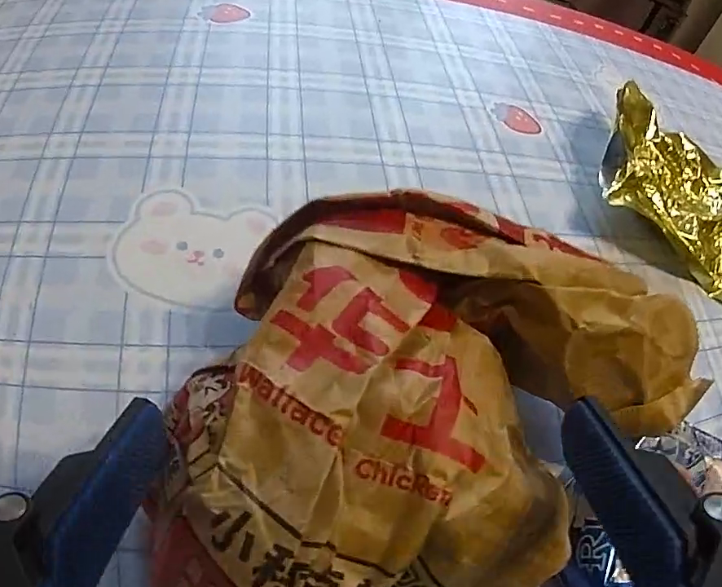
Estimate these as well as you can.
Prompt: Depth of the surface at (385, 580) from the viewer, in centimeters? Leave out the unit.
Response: 8.4

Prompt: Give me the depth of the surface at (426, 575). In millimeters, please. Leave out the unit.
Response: 90

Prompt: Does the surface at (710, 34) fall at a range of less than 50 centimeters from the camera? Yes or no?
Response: No

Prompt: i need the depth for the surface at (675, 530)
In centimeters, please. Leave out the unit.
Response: 6.3

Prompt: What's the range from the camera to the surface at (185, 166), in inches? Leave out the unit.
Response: 7.6

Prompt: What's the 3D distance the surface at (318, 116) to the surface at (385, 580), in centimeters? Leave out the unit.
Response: 19.6

